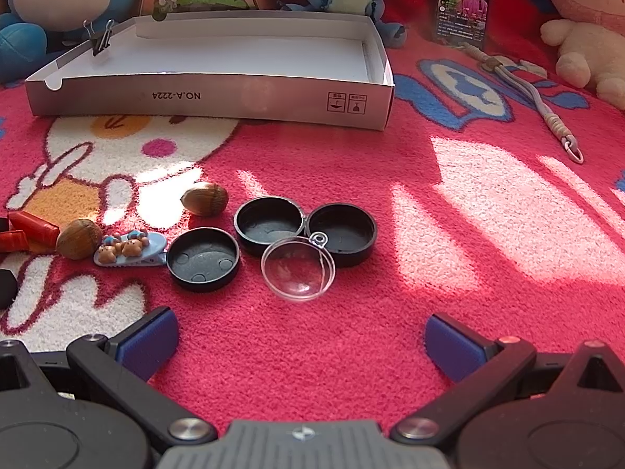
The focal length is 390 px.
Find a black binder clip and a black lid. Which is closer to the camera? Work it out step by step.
Black binder clip: pixel (98, 40), depth ≈ 34.7 cm
Black lid: pixel (203, 260), depth ≈ 17.4 cm
Compare the depths: 17.4 < 34.7
Closer: black lid
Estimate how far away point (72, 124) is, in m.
0.27
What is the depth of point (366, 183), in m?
0.23
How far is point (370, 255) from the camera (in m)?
0.18
